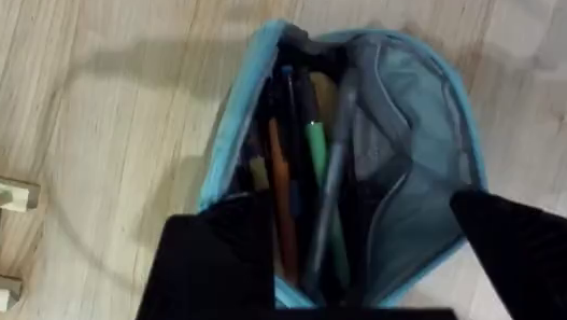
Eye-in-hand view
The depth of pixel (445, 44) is 28.1 cm.
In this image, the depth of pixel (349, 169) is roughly 24.6 cm.
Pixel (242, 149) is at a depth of 24.7 cm.
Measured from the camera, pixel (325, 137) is 24.5 cm away.
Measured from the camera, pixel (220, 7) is 26.2 cm away.
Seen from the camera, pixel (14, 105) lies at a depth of 25.3 cm.
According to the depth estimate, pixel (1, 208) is 25.9 cm from the camera.
